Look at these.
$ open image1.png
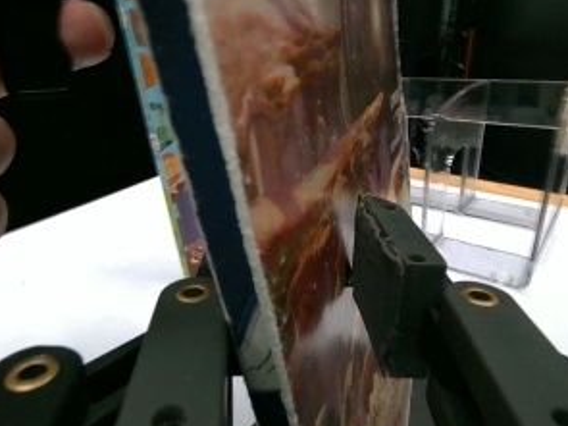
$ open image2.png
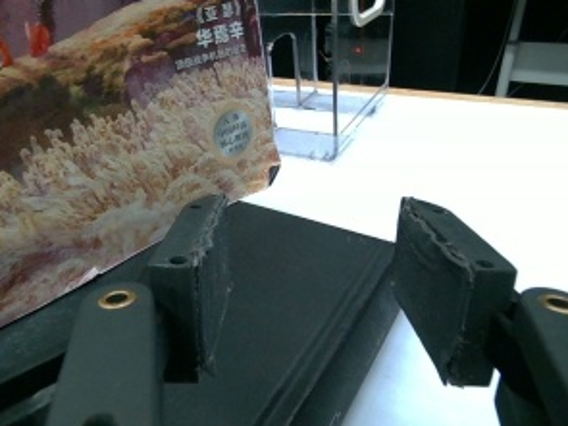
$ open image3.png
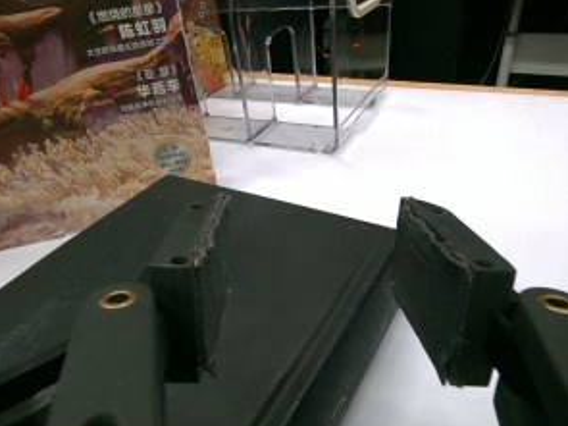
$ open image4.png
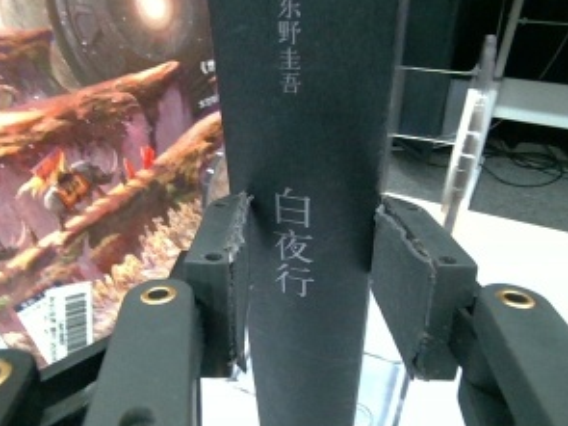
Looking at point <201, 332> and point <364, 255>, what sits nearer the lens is point <201, 332>.
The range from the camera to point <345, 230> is 10 centimetres.
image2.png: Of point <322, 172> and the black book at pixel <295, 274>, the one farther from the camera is point <322, 172>.
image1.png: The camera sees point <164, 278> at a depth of 36 centimetres.
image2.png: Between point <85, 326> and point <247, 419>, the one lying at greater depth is point <247, 419>.
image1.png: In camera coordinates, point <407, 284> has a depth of 8 centimetres.
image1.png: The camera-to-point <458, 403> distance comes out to 7 centimetres.
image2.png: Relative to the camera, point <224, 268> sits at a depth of 10 centimetres.
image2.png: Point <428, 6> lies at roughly 146 centimetres from the camera.
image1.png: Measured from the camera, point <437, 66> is 179 centimetres away.
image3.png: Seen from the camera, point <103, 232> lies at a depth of 21 centimetres.
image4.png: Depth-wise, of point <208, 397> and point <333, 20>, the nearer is point <333, 20>.
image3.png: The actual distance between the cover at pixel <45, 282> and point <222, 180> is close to 16 centimetres.
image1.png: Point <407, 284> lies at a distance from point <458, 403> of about 2 centimetres.
